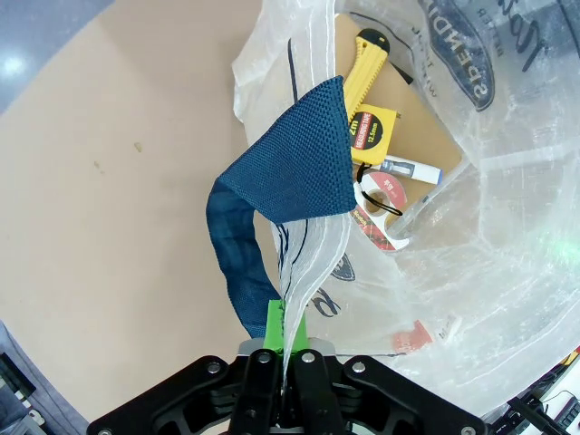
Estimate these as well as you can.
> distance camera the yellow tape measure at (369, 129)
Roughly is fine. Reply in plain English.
The yellow tape measure at (369, 129) sits about 27 cm away.
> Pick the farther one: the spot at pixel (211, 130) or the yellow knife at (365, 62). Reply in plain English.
The spot at pixel (211, 130) is farther.
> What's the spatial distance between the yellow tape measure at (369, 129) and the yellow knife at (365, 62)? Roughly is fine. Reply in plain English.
It's about 6 cm.
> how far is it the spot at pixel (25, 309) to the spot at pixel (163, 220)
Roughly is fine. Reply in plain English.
That's roughly 25 cm.
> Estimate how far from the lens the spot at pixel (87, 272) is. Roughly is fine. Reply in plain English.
Looks like 35 cm.
